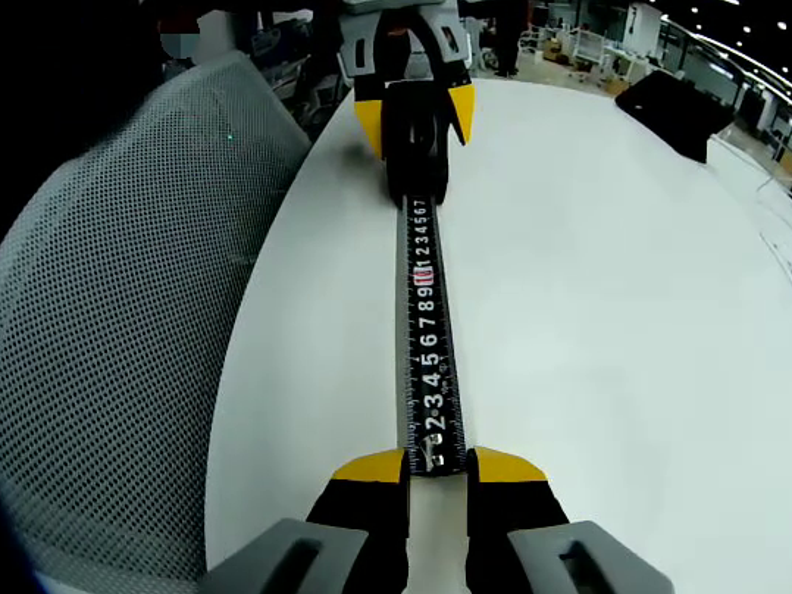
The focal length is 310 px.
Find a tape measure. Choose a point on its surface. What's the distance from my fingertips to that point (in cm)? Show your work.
Where the fingertips would meet: pixel (448, 437), depth ≈ 12.5 cm
Tape measure: pixel (431, 385), depth ≈ 13.1 cm
Ahead = object depth - fingertip depth = 13.1 - 12.5 = 0.6 cm
Right of the fingertips ≈ -0.8 cm
Down from the fingertips ≈ -2.3 cm
Distance = sqrt(ahead^2 + right^2 + down^2) = sqrt(0.6^2 + (-0.8)^2 + (-2.3)^2) = 2.5 cm
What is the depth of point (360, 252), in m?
0.20
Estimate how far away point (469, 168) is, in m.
0.26
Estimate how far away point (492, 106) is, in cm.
37.4
